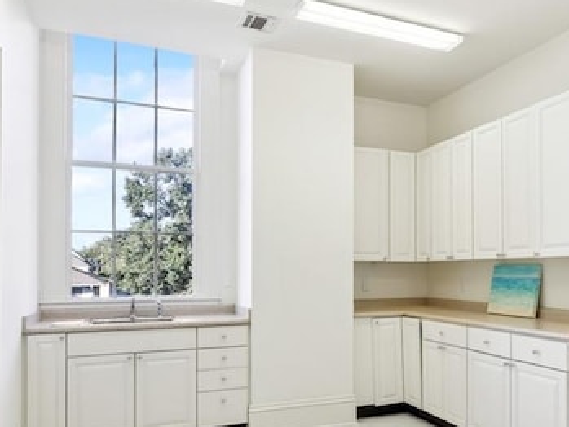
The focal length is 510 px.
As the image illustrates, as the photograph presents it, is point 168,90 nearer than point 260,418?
No

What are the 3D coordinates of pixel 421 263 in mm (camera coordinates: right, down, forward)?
(1432, 518, 5083)

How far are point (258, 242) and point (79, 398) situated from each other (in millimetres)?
1612

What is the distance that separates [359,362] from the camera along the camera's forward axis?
4131 mm

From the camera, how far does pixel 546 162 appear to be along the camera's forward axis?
3172 millimetres

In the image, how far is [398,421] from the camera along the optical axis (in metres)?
3.98

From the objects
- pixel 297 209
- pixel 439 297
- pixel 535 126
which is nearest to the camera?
pixel 535 126

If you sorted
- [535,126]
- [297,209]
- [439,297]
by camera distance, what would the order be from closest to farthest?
1. [535,126]
2. [297,209]
3. [439,297]

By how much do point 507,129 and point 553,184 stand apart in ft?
2.07

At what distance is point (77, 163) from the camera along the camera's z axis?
439 cm

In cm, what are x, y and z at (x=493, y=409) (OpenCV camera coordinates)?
(138, 130, 308)

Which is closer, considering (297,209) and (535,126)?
(535,126)

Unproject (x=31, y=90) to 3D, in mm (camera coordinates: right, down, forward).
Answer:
(-1705, -828, 3919)

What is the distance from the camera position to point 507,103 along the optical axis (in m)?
4.08

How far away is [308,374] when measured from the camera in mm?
3927

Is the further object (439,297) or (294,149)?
(439,297)

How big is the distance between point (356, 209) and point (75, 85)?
8.11 ft

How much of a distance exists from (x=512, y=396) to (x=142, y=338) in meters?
2.56

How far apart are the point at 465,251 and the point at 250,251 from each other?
5.72 feet

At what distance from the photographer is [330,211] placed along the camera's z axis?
412 cm

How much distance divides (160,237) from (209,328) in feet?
3.45

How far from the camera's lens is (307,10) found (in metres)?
3.43

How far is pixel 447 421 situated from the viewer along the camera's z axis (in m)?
3.59
